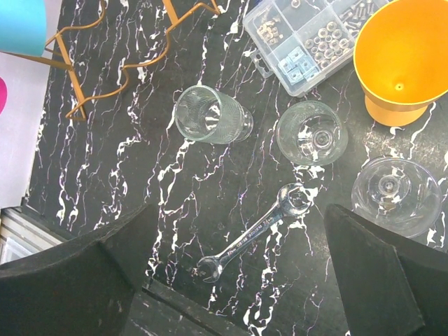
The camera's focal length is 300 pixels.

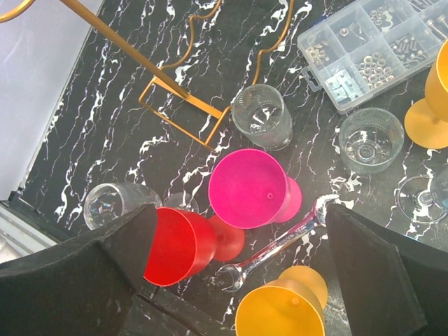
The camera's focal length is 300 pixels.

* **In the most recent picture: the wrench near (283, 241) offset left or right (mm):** 63 to the right
